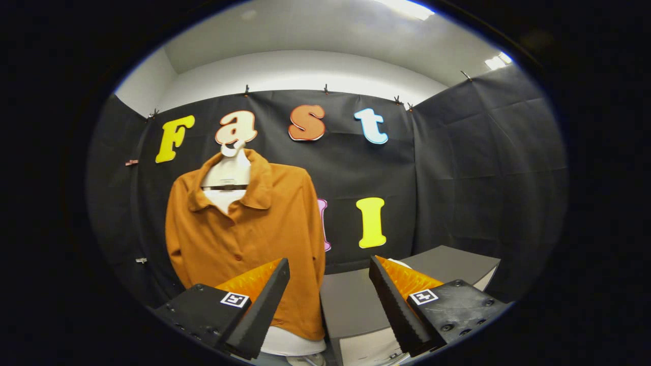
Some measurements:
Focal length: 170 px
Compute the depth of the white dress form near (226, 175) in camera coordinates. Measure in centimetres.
34.9 cm or so.
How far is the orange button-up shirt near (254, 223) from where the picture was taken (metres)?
That's 0.331 m.
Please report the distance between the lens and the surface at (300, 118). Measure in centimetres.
About 85.9 cm.
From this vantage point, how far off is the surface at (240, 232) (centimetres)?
The surface at (240, 232) sits about 31.7 cm away.
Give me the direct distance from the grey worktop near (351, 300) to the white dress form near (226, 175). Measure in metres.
Best guess: 0.473 m.
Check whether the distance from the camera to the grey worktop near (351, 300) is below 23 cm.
No
